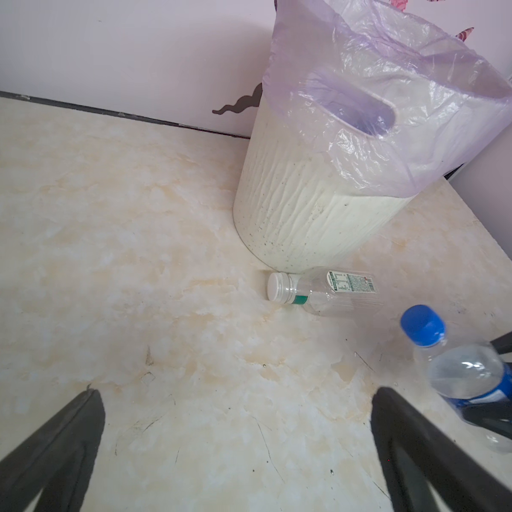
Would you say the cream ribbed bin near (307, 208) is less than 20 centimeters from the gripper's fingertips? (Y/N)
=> N.
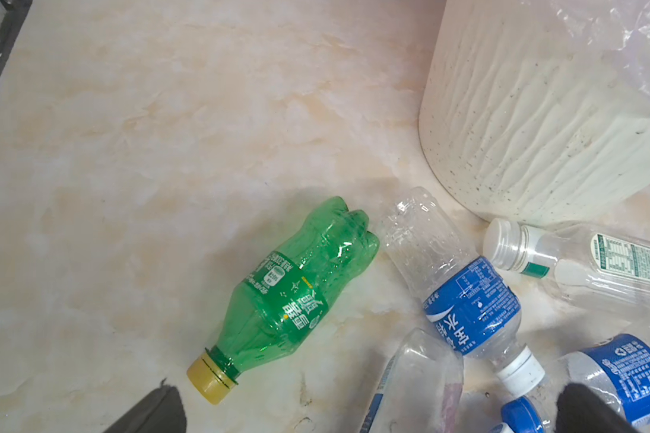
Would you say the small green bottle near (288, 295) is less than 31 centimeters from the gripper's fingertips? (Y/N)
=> Y.
